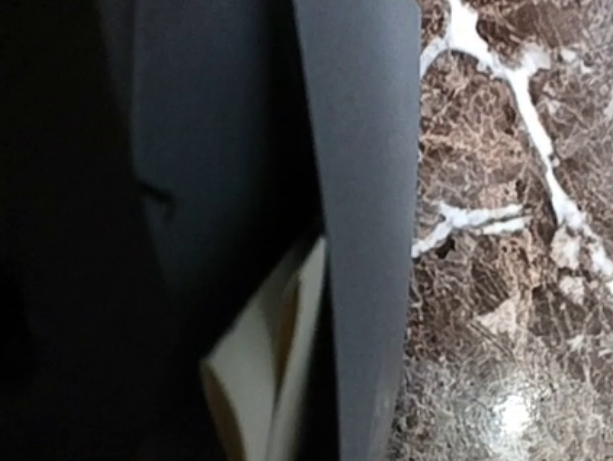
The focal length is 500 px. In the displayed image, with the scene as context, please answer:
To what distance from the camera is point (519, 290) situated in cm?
16.7

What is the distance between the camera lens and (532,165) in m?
0.160

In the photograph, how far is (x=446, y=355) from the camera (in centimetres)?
18.2

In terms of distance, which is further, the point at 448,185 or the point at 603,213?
the point at 448,185

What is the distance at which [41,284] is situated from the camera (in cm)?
2.6

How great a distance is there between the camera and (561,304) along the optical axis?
16.0 cm

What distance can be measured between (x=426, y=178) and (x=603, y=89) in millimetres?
72

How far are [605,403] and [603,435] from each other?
14 mm

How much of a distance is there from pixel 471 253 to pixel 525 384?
0.053 m

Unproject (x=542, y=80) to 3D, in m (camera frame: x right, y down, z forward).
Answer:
(0.081, -0.052, 0.154)

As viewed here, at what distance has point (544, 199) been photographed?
159mm

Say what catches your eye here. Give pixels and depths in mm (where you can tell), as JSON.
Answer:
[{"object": "envelope", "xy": [365, 195]}, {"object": "table", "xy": [551, 355], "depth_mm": 163}, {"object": "letter", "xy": [265, 429]}]

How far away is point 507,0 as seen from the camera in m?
0.155

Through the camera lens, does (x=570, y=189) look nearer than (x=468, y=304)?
Yes

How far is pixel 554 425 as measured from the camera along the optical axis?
16.4cm

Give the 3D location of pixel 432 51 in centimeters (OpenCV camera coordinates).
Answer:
(4.6, -6.5, 17.0)

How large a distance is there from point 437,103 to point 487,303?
74mm
